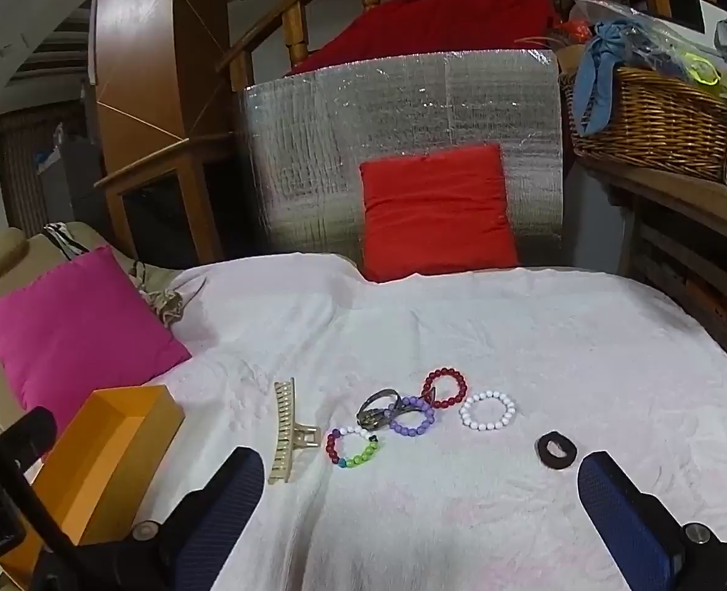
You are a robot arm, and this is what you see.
Operator: Camera distance of the spot at pixel [361, 203]? Round it. Write numbers in words.
Robot: one hundred twenty centimetres
Operator: what depth is the spot at pixel [214, 115] at
Round it. Write numbers in words.
Robot: one hundred eleven centimetres
Operator: What distance is the spot at pixel [645, 440] from the camera at? Round it. Write numbers in words.
Robot: thirty-two centimetres
Operator: Estimate the real-world distance between the spot at pixel [537, 519] and the spot at pixel [361, 203]. Round it. Write numbers in words.
Robot: one hundred six centimetres
